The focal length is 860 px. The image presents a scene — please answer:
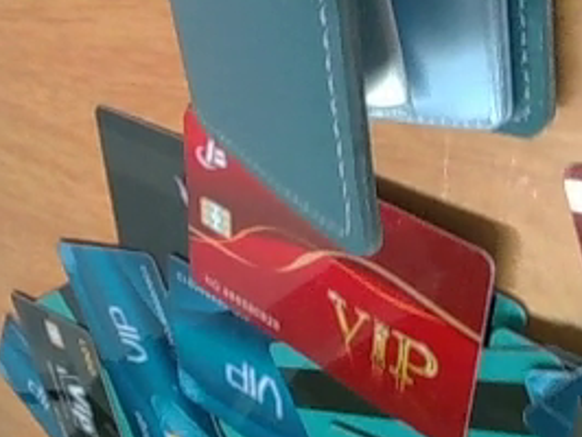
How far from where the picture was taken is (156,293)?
0.839 ft

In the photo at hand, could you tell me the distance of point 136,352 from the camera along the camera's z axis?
281mm

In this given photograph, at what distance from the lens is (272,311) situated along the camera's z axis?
0.22 meters

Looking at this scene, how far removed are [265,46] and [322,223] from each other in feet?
0.09

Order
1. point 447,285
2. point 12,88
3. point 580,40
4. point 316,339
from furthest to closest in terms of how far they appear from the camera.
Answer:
1. point 12,88
2. point 316,339
3. point 447,285
4. point 580,40

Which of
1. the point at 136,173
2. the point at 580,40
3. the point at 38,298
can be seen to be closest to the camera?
the point at 580,40

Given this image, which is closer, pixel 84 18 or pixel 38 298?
pixel 84 18

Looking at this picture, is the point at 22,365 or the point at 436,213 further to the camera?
the point at 22,365

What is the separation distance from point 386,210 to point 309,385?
0.06m

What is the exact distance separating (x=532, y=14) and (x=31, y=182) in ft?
0.64

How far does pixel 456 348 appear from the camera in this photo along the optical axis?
17.6 centimetres

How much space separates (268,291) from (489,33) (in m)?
0.10

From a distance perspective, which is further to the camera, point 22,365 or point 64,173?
point 22,365

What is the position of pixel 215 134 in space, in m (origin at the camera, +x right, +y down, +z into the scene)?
(-0.014, -0.015, 0.155)

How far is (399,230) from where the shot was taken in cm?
17.3

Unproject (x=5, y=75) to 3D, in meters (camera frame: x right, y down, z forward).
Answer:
(-0.088, -0.044, 0.259)

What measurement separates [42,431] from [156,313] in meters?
0.16

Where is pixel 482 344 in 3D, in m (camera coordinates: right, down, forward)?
(0.037, 0.024, 0.171)

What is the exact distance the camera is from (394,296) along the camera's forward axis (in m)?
0.18

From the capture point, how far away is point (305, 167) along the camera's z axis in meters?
0.12

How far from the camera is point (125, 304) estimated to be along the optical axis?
0.27 meters

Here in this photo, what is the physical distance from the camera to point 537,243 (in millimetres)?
158
